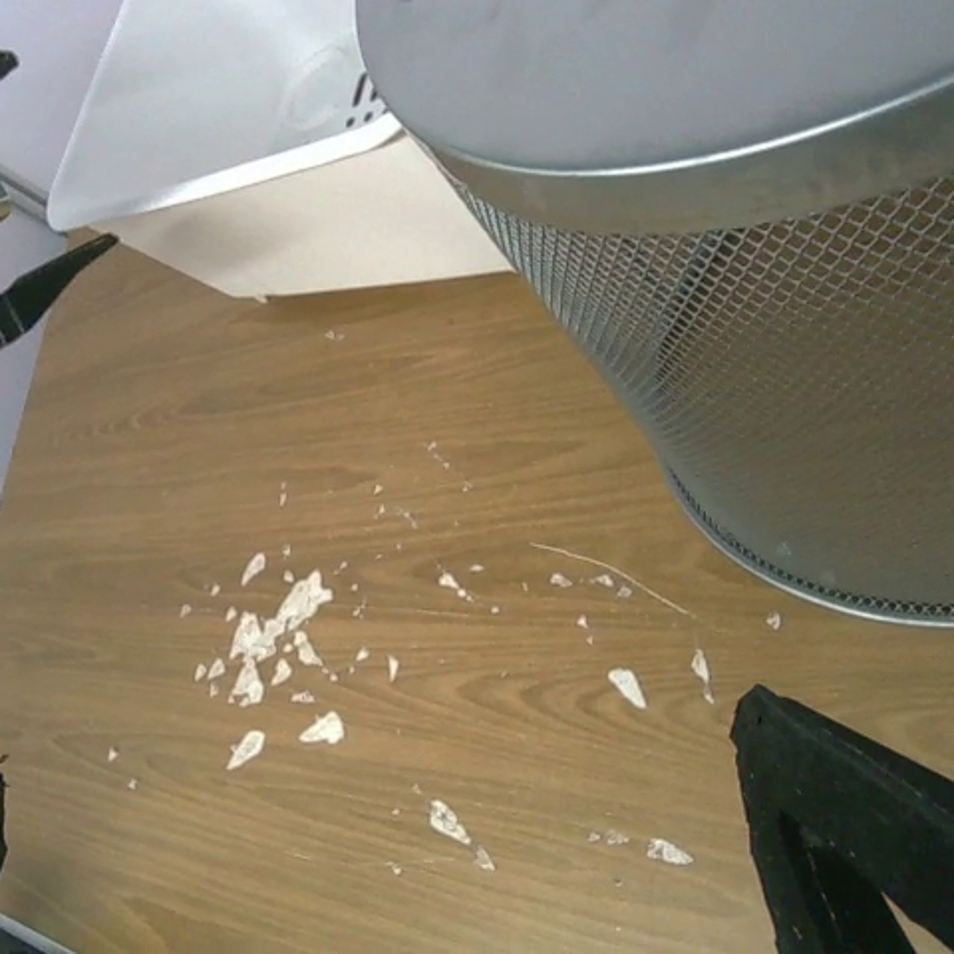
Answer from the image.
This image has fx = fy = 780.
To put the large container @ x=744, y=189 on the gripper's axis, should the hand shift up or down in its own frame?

Up.

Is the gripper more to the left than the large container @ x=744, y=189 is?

Yes.

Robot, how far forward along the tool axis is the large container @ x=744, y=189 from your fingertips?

49 millimeters.

